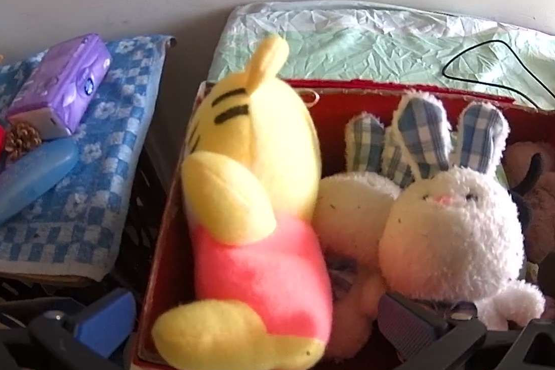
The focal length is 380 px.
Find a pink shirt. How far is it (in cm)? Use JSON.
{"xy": [265, 274], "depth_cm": 15.7}
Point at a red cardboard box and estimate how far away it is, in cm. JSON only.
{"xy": [350, 89], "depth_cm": 23.8}
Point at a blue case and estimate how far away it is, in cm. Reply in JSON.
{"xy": [27, 180], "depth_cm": 36.1}
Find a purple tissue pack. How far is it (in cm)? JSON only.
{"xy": [62, 89], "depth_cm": 40.3}
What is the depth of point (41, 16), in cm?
57.3
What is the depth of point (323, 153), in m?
0.283
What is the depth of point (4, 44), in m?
0.614
